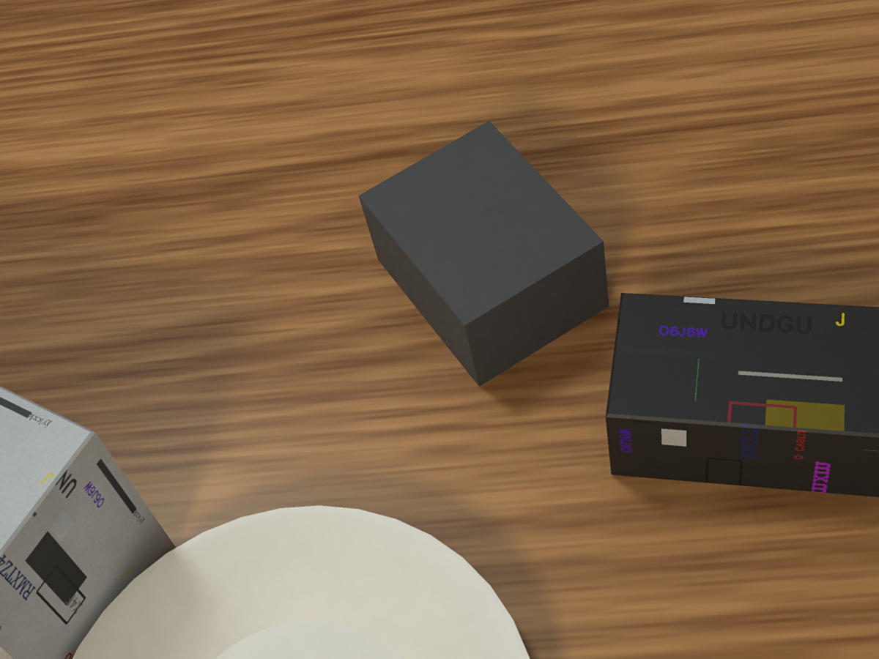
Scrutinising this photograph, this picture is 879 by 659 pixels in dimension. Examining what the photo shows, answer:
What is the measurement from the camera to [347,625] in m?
0.416

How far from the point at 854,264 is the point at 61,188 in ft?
0.973

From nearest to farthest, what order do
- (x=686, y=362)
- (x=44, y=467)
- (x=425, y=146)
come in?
(x=44, y=467), (x=686, y=362), (x=425, y=146)

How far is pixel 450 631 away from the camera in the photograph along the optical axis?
40.2 centimetres

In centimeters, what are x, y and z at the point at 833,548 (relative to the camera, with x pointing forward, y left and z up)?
(41.2, -11.6, -6.5)

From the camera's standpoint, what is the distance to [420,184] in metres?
0.467

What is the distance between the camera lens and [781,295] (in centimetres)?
46.4

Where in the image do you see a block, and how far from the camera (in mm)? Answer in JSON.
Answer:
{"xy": [486, 251], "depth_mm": 447}

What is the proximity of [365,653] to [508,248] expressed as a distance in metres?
0.134

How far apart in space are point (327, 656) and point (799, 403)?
156 millimetres

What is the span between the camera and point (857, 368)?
0.402m

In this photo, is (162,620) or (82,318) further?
(82,318)

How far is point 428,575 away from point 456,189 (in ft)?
0.429

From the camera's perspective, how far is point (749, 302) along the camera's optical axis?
42.0 cm

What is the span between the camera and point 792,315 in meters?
0.415

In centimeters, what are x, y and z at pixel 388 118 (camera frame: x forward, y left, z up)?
(53.6, 2.0, 8.1)

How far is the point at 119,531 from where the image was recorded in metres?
0.412

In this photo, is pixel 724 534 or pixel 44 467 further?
pixel 724 534
